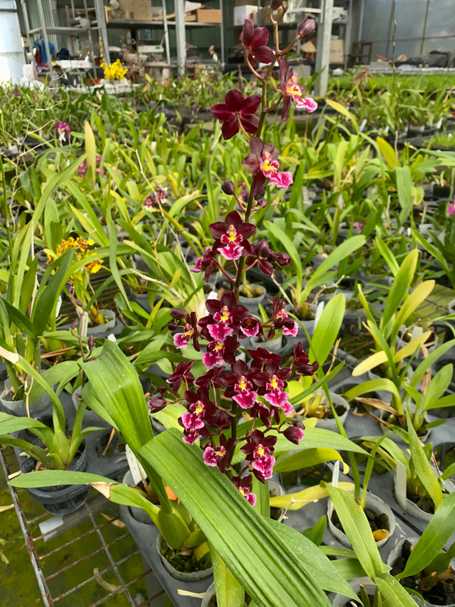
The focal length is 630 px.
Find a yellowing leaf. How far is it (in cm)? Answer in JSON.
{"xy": [305, 496], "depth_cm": 73.5}
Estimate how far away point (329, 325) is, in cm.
81.7
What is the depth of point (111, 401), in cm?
58.7
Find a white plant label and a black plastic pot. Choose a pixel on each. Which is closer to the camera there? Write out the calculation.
White plant label: at (333, 484), depth ≈ 71.7 cm
Black plastic pot: at (58, 491), depth ≈ 79.9 cm
Depths: 71.7 < 79.9
Closer: white plant label
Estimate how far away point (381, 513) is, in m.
0.766
